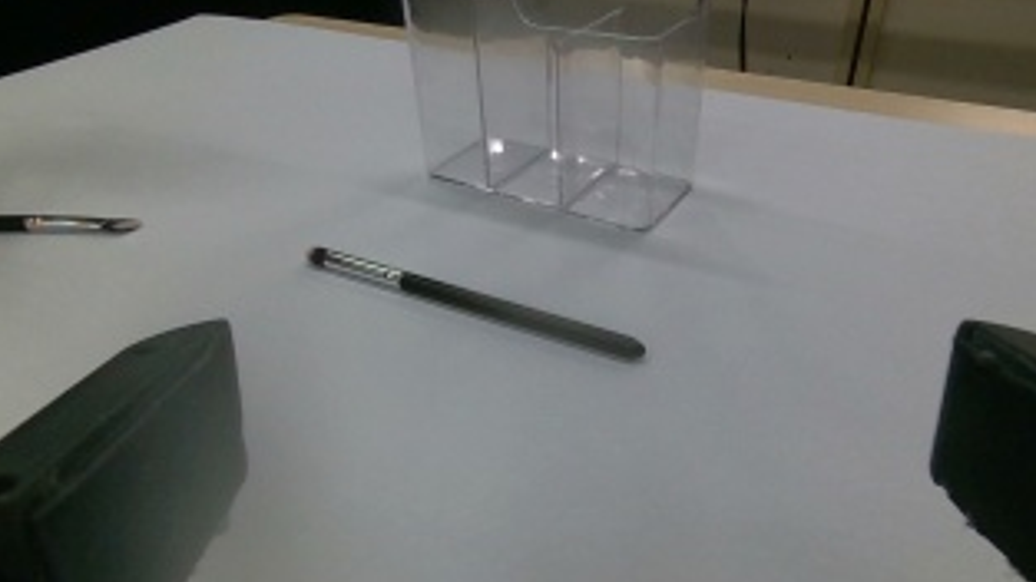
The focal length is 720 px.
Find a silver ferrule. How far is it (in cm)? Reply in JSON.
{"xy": [339, 262], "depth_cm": 30.5}
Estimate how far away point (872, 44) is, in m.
1.396
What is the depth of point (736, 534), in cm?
19.1
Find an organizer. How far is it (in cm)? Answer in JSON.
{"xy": [561, 41], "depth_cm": 28.7}
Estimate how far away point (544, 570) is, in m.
0.186
